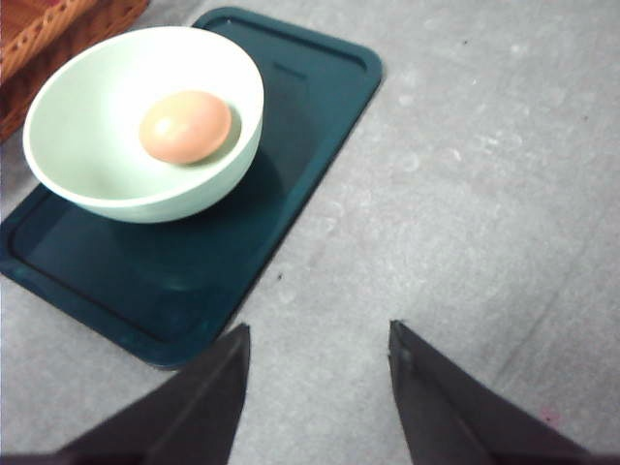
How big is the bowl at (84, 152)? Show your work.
True span ≈ 12.9 cm
Edge pixels: (24, 124), (261, 124)
Apparent span = 261 - 24 = 237 px
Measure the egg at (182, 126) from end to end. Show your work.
True span ≈ 5.6 cm
Edge pixels: (139, 126), (230, 126)
Apparent span = 230 - 139 = 91 px
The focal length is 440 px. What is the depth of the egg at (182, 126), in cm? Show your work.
Distance from the camera = focal length * true span / apparent span = 440 * 5.6 / 91 = 27.1 cm
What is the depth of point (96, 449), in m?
0.068
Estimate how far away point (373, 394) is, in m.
0.228
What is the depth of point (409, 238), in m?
0.268
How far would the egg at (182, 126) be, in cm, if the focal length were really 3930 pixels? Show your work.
Distance from the camera = focal length * true span / apparent span = 3930 * 5.6 / 91 = 241.8 cm
